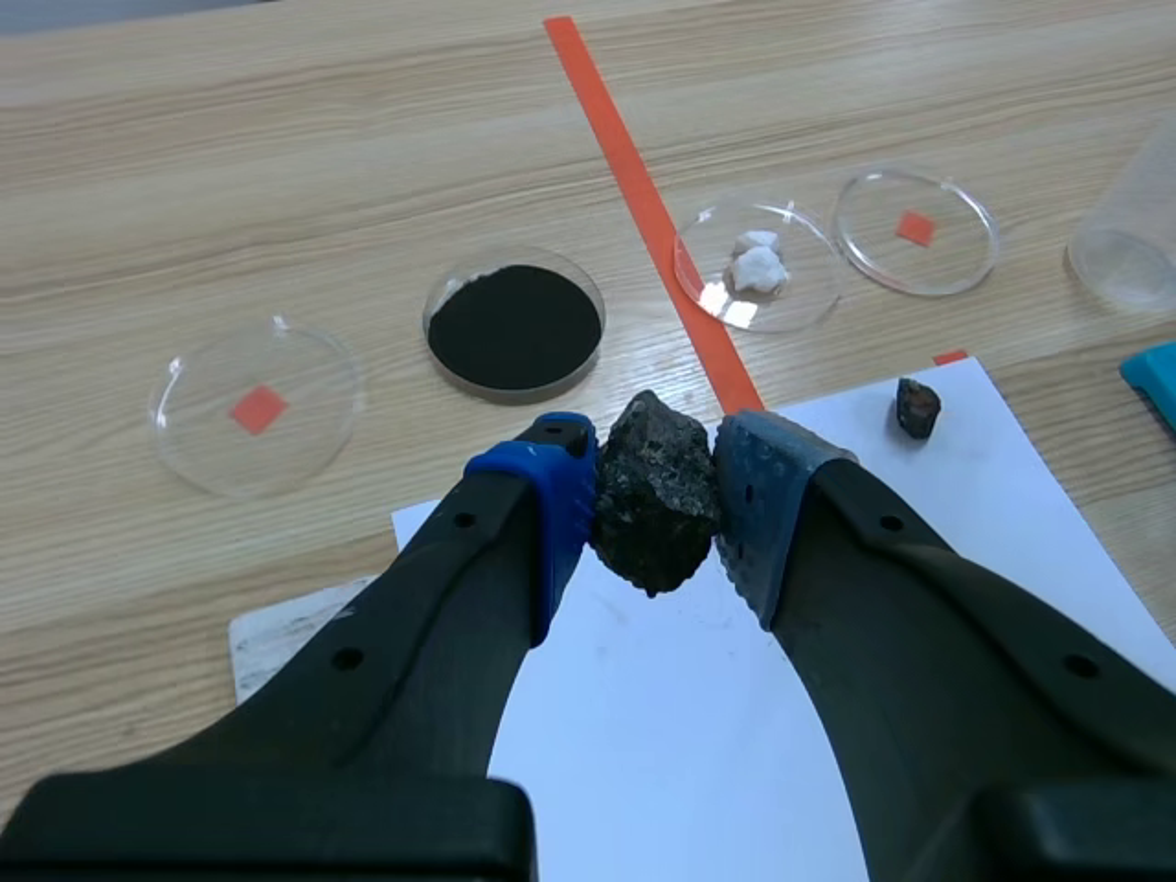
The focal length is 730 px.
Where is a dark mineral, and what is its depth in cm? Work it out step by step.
Position in the image: (655, 524)
Edges: (599, 461), (714, 534)
Size in pixels = sqrt((714 - 599)**2 + (534 - 461)**2) = 136 px
Real size ~ 2.5 cm
Depth = focal length * real size / size in pixels = 730 * 2.5 / 136 = 13.4 cm
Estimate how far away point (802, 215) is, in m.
0.398
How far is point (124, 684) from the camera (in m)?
0.266
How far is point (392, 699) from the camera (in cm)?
7.2
